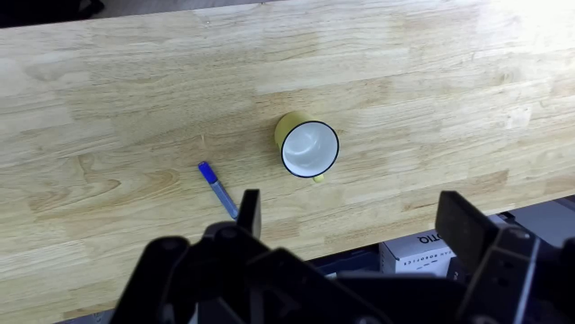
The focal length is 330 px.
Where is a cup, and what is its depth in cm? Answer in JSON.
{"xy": [306, 137], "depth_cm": 59.6}
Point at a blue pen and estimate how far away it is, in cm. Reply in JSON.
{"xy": [204, 168], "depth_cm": 56.5}
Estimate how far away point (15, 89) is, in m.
0.464
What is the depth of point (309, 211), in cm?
67.3
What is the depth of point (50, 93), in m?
0.477
